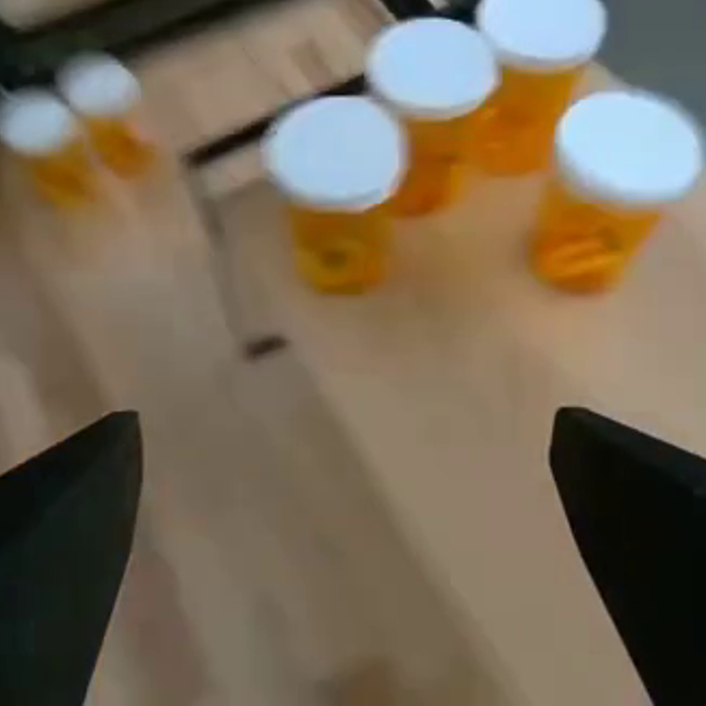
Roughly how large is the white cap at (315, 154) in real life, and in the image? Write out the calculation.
Real size: about 4.6 cm
Edge pixels: (263, 154), (403, 154)
Apparent size = 403 - 263 = 140 px
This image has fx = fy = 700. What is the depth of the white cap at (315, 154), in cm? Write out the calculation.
Distance from the camera = focal length * real size / apparent size = 700 * 4.6 / 140 = 23.0 cm
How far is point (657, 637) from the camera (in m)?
0.081
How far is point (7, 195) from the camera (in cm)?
51.0
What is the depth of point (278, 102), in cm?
53.1
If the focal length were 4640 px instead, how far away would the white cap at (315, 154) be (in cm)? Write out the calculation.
Distance from the camera = focal length * real size / apparent size = 4640 * 4.6 / 140 = 152.5 cm
